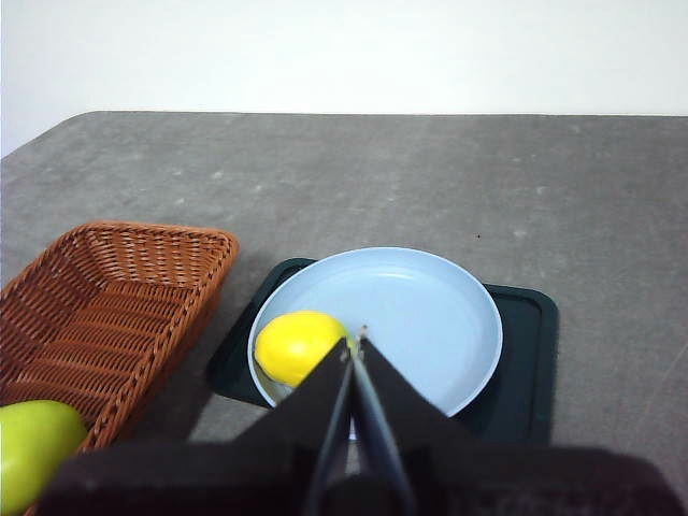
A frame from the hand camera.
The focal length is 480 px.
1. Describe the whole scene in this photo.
A pale blue plate with a yellow, lemon-like fruit sits on a dark tray on a grey surface. To the left is a brown woven basket with a green fruit at its near end. Dark gripper fingers reach in from the bottom of the photo.
2. Depth of the spot at pixel x=148, y=29 from the viewer? Reply in plain English.
The spot at pixel x=148, y=29 sits 80.8 cm from the camera.
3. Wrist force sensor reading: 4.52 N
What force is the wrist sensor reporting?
4.52 N
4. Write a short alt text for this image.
A gripper reaches towards a plate with a yellow fruit, beside a brown woven basket.
5. Work out how far the plate near x=431, y=313 is from the camera's viewpoint. Reply in plain English.
The camera is separated from the plate near x=431, y=313 by 41.3 cm.
6. What's the range from the camera to the green apple near x=32, y=447? Reply in plain English.
The green apple near x=32, y=447 appears at a camera distance of 29.0 cm.
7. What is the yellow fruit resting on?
The yellow fruit is on the pale blue plate.
